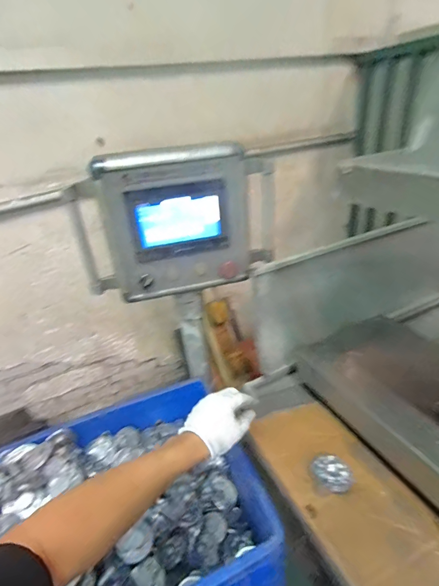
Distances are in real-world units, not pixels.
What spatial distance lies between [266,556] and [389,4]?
6.235 ft

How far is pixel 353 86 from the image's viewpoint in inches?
60.30

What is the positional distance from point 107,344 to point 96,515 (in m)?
1.24

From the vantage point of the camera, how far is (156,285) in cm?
71.8

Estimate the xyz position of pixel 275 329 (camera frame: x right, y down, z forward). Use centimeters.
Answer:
(13.0, 8.6, 77.5)

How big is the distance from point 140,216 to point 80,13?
0.99m

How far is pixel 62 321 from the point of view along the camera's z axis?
139.6 cm

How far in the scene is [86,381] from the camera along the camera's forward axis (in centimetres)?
160.4

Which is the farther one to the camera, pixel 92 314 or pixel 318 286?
pixel 92 314

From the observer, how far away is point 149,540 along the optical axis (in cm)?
60.8

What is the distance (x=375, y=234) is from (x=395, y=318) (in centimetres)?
31.8

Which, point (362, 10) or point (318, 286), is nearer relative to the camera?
point (318, 286)

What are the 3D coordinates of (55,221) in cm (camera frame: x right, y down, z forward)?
(-60.4, -26.4, 122.1)

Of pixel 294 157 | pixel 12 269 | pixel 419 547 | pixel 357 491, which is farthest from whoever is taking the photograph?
pixel 294 157

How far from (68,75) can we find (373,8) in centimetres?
125.8

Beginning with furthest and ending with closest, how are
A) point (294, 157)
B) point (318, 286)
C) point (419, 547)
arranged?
point (294, 157) → point (318, 286) → point (419, 547)

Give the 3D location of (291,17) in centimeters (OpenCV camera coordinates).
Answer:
(28.9, -110.4, 133.3)

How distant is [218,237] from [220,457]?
0.51 meters

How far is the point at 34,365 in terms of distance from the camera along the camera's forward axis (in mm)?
1440

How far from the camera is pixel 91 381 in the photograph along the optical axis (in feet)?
5.32

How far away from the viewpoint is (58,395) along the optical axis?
157.4 cm

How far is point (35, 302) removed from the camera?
4.329 ft

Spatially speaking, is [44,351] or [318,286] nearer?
[318,286]
